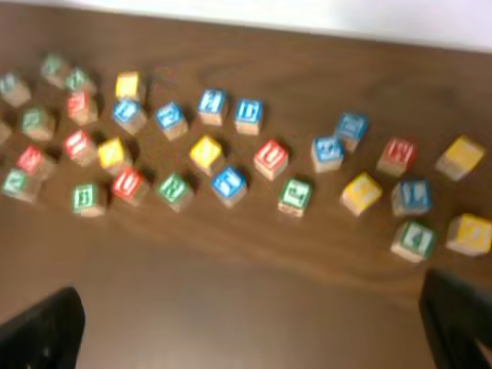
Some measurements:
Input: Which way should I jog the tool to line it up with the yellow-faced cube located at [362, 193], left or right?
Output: right
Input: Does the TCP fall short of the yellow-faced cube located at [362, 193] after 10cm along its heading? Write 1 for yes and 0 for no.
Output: 1
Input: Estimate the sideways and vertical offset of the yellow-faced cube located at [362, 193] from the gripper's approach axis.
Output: right 13.3cm / down 9.3cm
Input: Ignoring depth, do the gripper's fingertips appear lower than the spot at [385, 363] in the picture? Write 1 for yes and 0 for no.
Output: 0
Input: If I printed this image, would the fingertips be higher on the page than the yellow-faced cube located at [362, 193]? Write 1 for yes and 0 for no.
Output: 0
